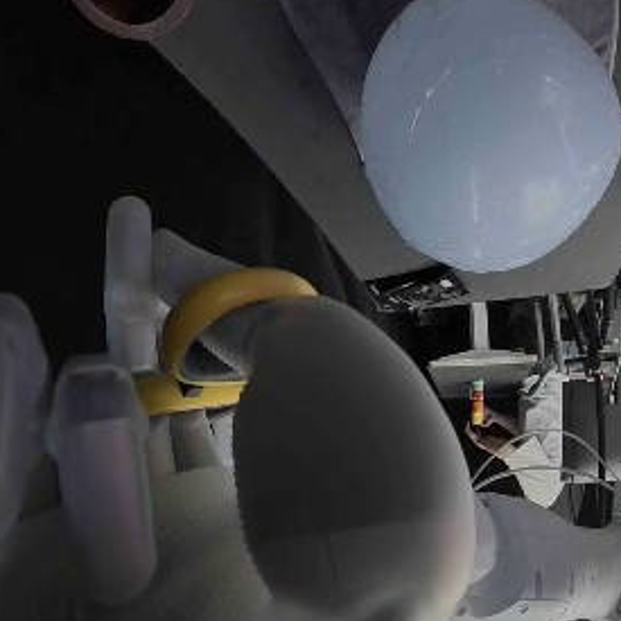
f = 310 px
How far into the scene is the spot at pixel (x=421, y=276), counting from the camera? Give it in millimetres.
652 millimetres.
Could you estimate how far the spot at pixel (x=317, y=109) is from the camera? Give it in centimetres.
32.0 centimetres.
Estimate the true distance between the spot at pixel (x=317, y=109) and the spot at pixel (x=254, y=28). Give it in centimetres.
10.5 centimetres.
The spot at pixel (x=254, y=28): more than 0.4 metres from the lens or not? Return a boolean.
False
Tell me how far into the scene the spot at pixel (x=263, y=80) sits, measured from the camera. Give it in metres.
0.285 metres.
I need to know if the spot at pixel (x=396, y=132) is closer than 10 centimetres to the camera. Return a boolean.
False
